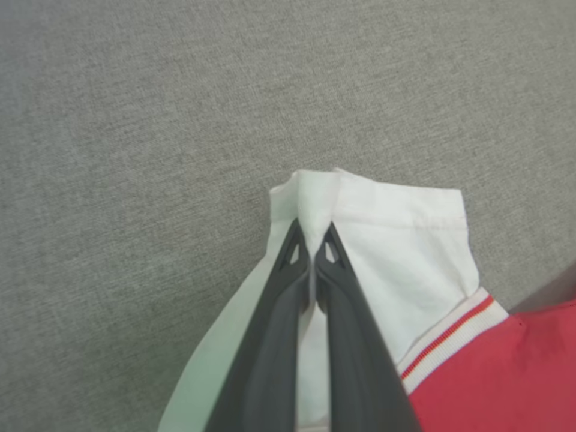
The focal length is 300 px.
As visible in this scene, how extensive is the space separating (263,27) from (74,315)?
0.151 metres

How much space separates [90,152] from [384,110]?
133 mm

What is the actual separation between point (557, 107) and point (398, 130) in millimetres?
109

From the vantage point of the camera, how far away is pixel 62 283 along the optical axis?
11.3 centimetres

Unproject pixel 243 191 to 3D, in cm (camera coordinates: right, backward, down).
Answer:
(-1.9, -12.6, -1.1)

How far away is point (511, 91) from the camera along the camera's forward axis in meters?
0.155

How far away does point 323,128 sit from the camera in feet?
0.444

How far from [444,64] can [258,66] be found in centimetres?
10.1

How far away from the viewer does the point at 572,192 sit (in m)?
0.153

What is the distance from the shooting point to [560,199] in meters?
0.151

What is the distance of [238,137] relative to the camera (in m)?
0.129

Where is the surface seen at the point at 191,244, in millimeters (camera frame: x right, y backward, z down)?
(-39, -120, 11)

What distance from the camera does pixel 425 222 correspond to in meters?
0.134

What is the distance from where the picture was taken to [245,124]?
0.130m

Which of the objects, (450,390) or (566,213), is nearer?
(450,390)

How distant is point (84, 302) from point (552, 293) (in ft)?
0.713

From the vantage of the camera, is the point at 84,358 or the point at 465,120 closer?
the point at 84,358

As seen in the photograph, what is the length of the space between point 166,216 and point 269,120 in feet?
0.200

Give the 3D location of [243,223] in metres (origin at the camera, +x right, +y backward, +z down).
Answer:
(-0.018, -0.124, 0.003)

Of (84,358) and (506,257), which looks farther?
(506,257)

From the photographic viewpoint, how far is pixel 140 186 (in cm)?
12.1
